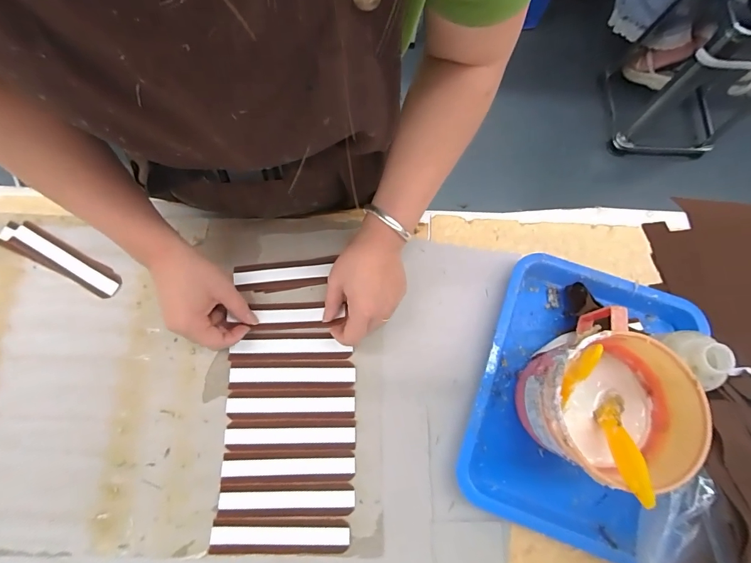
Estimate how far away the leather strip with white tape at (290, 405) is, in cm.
42.1
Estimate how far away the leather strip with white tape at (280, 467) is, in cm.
41.0
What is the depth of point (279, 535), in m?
0.384
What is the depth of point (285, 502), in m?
0.397
